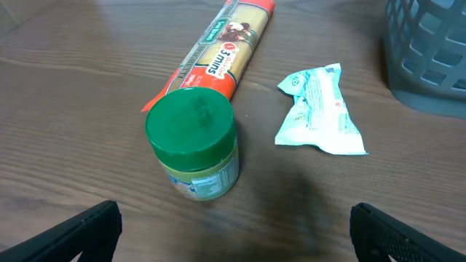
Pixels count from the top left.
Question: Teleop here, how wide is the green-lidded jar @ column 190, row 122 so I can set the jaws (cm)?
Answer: 5.9 centimeters

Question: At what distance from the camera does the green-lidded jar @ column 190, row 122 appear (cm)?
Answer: 17.0 centimeters

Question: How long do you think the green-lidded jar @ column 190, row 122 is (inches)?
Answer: 3.8 inches

